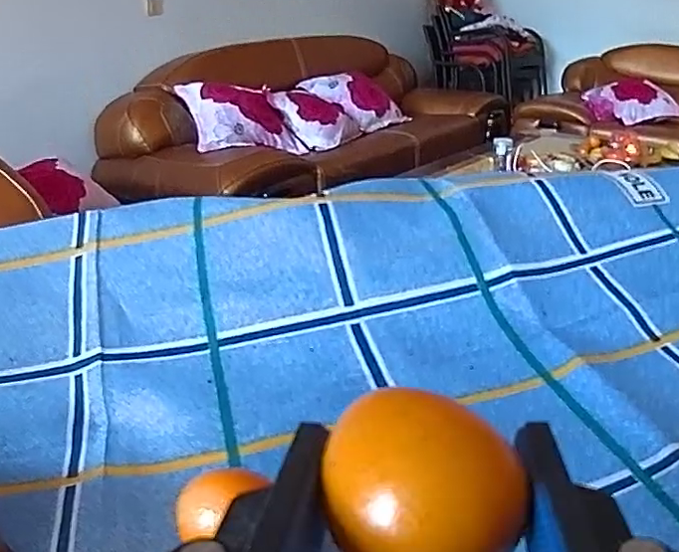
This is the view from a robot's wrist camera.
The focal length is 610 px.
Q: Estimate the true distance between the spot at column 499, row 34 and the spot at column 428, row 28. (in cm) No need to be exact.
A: 54
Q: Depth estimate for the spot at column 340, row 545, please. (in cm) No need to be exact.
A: 9
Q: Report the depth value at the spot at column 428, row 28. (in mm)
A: 3922
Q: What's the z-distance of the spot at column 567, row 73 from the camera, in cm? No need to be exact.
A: 356
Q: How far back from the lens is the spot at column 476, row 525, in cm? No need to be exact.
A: 9
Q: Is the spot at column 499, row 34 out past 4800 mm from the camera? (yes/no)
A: No.
